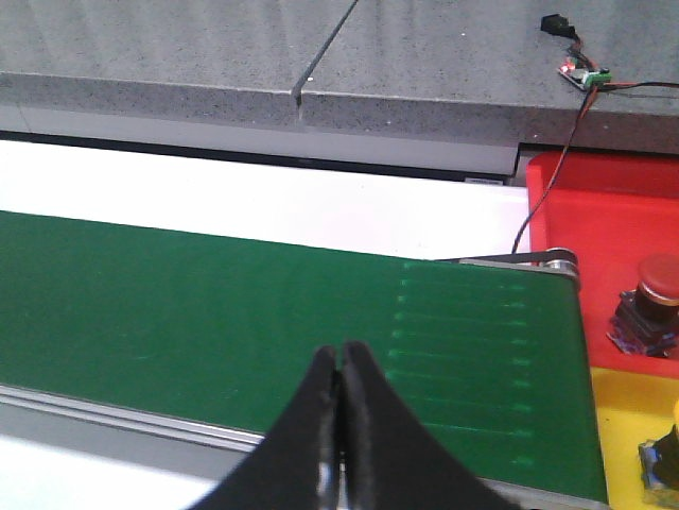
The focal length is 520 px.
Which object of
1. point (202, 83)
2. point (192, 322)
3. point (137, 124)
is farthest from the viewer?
point (137, 124)

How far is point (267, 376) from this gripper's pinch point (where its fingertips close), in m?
0.20

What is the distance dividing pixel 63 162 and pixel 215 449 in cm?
45.6

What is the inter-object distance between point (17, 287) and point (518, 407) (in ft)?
1.12

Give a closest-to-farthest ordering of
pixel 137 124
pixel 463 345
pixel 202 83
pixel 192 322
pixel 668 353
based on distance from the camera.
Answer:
pixel 463 345, pixel 192 322, pixel 668 353, pixel 202 83, pixel 137 124

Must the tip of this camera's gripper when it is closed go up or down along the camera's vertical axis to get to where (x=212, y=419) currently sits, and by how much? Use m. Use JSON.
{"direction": "down", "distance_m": 0.065}

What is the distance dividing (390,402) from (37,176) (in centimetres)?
63.3

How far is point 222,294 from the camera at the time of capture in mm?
357

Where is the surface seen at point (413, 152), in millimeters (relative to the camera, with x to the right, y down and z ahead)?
(82, -96, 556)

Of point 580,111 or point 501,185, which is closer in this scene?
point 580,111

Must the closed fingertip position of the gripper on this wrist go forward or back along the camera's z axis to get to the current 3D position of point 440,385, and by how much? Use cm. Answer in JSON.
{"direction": "forward", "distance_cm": 18.0}

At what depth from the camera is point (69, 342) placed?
335 mm

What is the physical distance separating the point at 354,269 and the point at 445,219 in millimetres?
178

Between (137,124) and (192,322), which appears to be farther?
(137,124)

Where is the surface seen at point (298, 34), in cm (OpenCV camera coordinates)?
(-4.6, -25.0, 63.2)

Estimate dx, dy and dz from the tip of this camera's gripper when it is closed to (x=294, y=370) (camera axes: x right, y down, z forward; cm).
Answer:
(-2.8, 4.3, 19.3)

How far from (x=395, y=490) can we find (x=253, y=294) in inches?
11.76

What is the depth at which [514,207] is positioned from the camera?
51.8 centimetres

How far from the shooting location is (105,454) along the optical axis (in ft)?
1.16

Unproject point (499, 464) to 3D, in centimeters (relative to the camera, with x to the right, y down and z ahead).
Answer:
(8.1, 11.0, 26.2)

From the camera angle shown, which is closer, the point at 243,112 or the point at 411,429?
the point at 411,429

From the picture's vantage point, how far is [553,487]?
0.827ft

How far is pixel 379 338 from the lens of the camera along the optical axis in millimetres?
323

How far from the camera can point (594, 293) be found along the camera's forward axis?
0.43 meters

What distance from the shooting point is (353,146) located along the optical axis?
566mm

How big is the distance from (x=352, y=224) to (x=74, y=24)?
48.3cm

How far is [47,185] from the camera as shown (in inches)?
23.26
